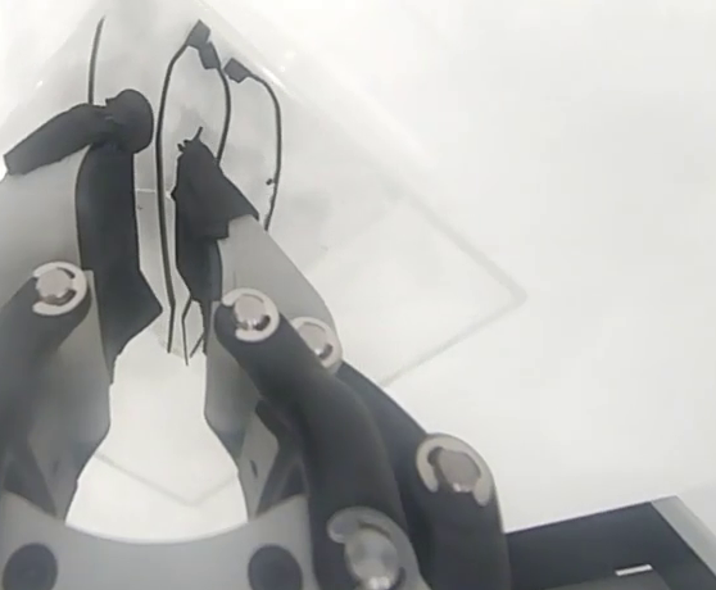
- Less than 190 millimetres between the lens and point (497, 475)? Write 1 for yes and 0 for no.
- 0
- Give the depth of point (629, 435) relative to the camera.
- Estimated at 246 millimetres.
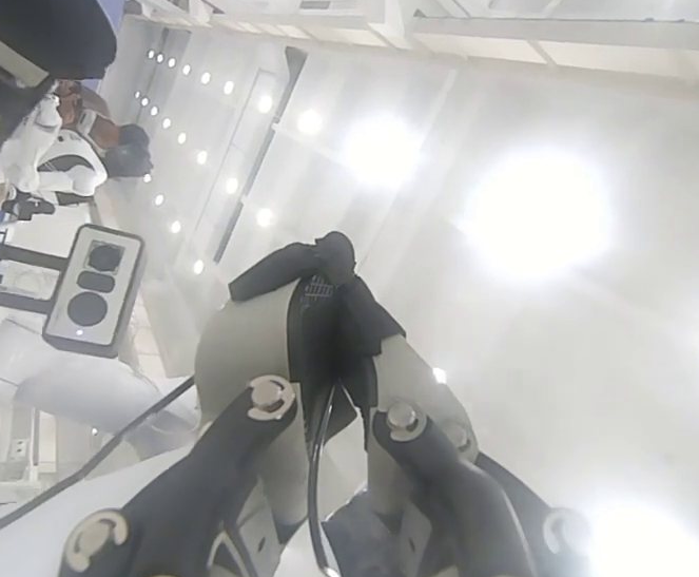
- Less than 2000 millimetres between the lens and the ceiling lights at (541, 208)? Write 1 for yes and 0 for no.
- 0
- Give the depth of point (629, 113) relative to the camera.
- Estimated at 3876 millimetres.
